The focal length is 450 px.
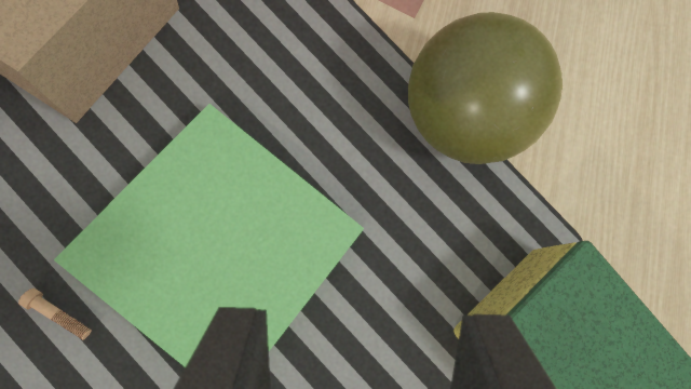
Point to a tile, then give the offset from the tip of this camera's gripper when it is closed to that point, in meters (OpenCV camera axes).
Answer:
[209, 238], offset (-0.062, -0.012, 0.109)

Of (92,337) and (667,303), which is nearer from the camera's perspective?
(92,337)

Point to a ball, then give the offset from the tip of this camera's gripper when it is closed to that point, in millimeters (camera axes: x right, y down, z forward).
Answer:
(485, 88), offset (51, -73, 87)

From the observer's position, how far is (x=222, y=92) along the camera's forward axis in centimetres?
21.9

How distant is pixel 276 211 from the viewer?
20.2 cm

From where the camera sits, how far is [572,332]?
17.9 cm

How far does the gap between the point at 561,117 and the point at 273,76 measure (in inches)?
6.27

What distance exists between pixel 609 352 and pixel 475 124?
106mm

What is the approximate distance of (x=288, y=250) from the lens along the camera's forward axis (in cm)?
19.9

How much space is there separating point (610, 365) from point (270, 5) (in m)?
0.228

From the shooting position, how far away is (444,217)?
0.223m

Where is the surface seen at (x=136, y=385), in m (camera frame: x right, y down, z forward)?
(-0.087, 0.079, 0.185)

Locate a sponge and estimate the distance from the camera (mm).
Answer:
(586, 322), 180 mm

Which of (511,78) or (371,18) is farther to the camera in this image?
(371,18)

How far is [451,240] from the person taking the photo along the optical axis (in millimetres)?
221

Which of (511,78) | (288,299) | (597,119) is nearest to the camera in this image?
(511,78)

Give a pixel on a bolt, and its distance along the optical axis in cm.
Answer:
(53, 312), 18.0 cm

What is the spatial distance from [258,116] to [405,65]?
0.083m

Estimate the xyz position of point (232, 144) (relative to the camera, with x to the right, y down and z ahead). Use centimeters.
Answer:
(-5.2, -2.3, 20.5)

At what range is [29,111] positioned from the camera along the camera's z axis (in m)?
0.202

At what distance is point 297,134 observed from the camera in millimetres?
220
